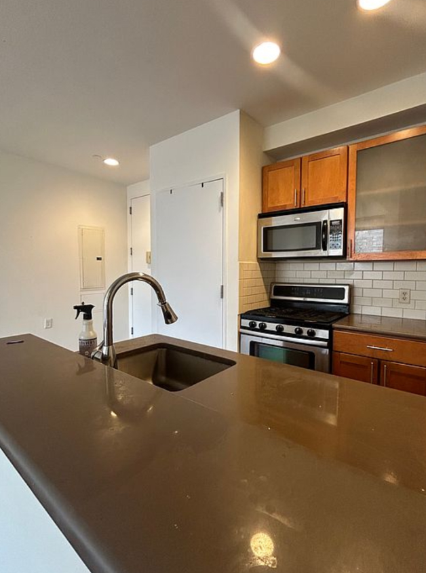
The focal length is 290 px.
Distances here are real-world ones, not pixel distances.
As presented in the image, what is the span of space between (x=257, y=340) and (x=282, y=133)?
183cm

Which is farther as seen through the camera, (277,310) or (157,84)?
(277,310)

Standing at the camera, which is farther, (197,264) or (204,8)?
(197,264)

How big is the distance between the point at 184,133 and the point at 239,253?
1.32 metres

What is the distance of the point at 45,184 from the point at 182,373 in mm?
3326

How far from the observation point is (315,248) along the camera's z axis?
7.73ft

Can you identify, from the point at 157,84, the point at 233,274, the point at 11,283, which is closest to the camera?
the point at 157,84

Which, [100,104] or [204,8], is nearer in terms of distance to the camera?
[204,8]

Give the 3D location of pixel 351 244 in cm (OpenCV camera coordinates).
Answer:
(108, -33, 224)

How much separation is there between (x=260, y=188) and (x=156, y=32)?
1431 millimetres

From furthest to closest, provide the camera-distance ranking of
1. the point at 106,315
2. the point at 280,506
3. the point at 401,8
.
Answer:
the point at 401,8
the point at 106,315
the point at 280,506

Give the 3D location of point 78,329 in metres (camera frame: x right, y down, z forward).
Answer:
(-1.83, 0.59, 4.03)

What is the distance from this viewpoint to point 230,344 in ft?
8.27

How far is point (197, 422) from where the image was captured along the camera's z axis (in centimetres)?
66

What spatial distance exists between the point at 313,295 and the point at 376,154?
4.04ft

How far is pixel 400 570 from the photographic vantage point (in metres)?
0.33

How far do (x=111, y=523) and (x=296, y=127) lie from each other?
9.17 ft

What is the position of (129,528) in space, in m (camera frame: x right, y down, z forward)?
(-0.11, 0.32, 0.40)

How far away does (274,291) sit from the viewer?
2.89 m

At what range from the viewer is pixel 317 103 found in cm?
222

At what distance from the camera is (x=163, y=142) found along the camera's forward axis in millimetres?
2968

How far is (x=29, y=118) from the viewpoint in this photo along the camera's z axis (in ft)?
8.28

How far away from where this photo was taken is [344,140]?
8.09 feet
